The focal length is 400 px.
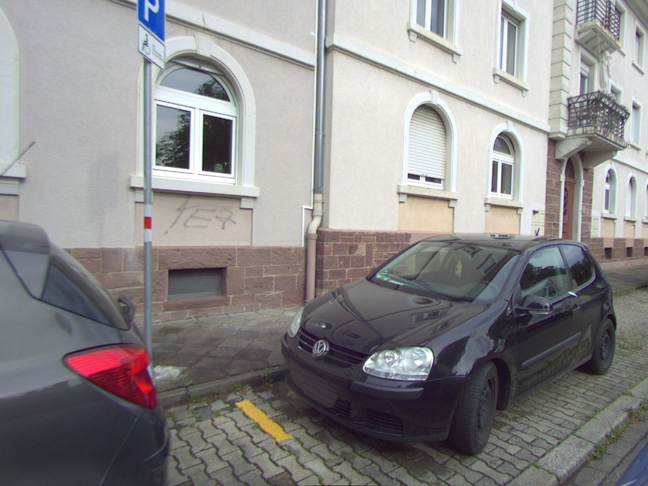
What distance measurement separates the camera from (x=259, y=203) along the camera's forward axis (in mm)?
6078

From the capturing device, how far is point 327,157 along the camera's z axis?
6.60 m

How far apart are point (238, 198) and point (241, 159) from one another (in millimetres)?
548

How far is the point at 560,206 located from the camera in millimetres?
11734

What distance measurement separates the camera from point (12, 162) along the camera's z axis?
14.1ft

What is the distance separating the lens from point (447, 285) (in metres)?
4.69

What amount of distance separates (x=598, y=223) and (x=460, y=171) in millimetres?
8505

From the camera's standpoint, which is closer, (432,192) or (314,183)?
(314,183)

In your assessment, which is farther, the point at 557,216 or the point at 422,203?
the point at 557,216

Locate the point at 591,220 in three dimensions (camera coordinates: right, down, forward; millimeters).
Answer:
(9105, -715, 13315)

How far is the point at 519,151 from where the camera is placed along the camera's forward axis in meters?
10.3

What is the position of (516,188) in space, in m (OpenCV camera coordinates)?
(5.09, -1.40, 10.42)

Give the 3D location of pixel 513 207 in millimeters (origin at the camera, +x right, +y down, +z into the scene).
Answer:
(4926, -886, 10241)

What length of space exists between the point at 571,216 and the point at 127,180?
13.0 metres

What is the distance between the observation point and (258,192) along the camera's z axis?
599 cm

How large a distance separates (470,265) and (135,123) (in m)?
4.33

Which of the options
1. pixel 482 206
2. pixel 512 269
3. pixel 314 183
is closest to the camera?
pixel 512 269

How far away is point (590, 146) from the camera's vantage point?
12420mm

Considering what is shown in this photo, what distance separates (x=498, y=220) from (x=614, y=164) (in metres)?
8.21

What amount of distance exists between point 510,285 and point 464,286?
59 cm

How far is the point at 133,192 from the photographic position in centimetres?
503

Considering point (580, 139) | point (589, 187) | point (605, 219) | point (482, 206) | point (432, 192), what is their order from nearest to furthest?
point (432, 192) → point (482, 206) → point (580, 139) → point (589, 187) → point (605, 219)

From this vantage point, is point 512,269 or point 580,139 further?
point 580,139
